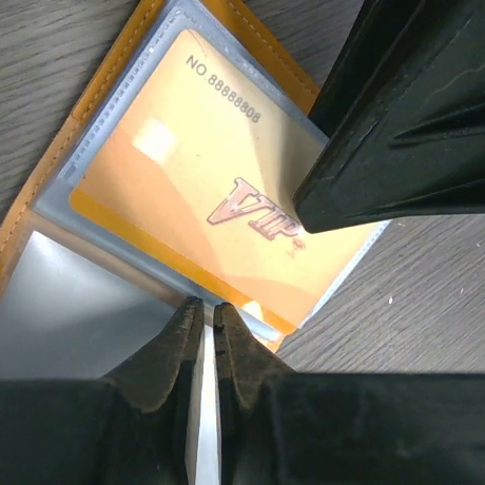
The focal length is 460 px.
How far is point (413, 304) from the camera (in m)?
0.205
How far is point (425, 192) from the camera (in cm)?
11.5
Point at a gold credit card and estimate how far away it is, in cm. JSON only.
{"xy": [196, 171], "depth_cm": 13.0}
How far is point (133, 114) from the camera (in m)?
0.120
